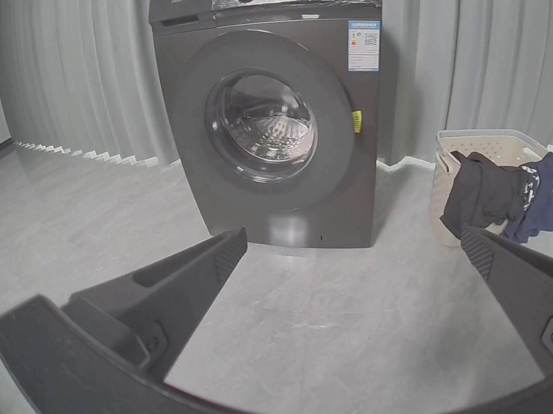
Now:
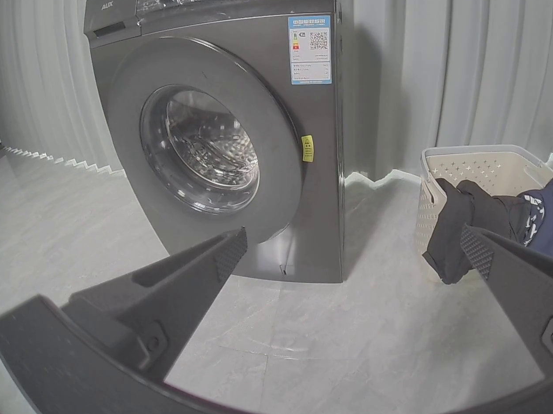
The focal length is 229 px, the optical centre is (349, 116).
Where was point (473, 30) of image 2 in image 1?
[478, 32]
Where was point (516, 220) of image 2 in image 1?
[516, 184]
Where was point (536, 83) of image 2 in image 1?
[533, 79]
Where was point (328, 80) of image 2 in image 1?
[376, 69]
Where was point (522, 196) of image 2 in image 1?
[521, 167]
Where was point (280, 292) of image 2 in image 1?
[315, 258]
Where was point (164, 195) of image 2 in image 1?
[221, 170]
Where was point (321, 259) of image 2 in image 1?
[355, 225]
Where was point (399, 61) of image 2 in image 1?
[413, 58]
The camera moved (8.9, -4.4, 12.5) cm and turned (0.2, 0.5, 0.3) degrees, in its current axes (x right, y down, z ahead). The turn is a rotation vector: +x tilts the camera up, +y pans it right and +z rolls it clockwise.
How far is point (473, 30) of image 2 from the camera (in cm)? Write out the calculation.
Same point in image 1: (478, 32)
Lens distortion: too large to triangulate
Depth ~ 84.7 cm
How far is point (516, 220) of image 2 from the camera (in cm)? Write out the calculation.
Same point in image 1: (516, 184)
Lens distortion: too large to triangulate
Depth ~ 42.3 cm
